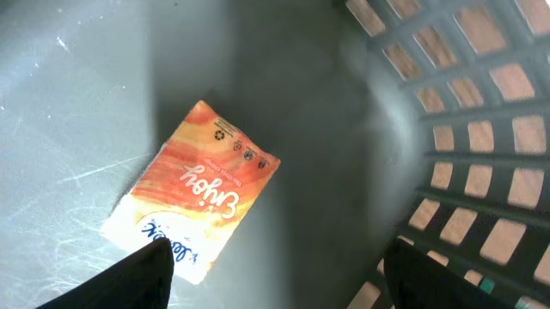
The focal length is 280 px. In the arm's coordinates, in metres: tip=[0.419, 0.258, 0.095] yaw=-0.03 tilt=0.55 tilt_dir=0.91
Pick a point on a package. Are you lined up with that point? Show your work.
Package: at (186, 204)
Going straight down, the gripper lands at: (240, 216)
Offset right in the image ≈ -0.027 m
Offset up in the image ≈ 0.007 m
Image right, in the arm's axes = (cos(yaw), sin(yaw)) = (cos(-0.03), sin(-0.03)) = (1.000, -0.030)
Image up, in the arm's axes = (-sin(yaw), cos(yaw)) = (0.030, 1.000)
Move = offset right * image right + offset up * image up = -0.027 * (1.000, -0.030) + 0.007 * (0.030, 1.000) = (-0.027, 0.008) m
Target = tip + move = (0.419, 0.258) + (-0.027, 0.008) = (0.392, 0.266) m
Length of the move = sqrt((-0.027)^2 + 0.008^2) = 0.028 m
Lined up (within 0.02 m)? 0.028 >= 0.02, so no
